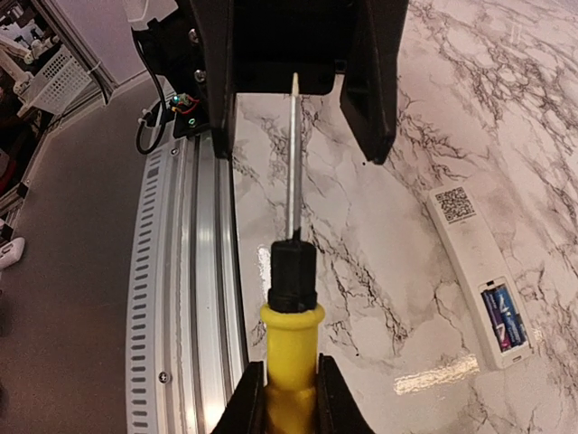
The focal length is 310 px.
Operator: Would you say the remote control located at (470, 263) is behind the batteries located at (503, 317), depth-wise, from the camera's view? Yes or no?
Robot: Yes
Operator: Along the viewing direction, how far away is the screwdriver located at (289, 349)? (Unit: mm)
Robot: 79 mm
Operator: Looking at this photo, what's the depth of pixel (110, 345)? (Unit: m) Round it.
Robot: 0.27 m
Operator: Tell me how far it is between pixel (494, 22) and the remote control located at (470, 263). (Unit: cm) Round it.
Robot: 44 cm
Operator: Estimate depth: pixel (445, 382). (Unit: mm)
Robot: 176 mm
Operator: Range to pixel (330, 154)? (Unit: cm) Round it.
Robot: 31 cm
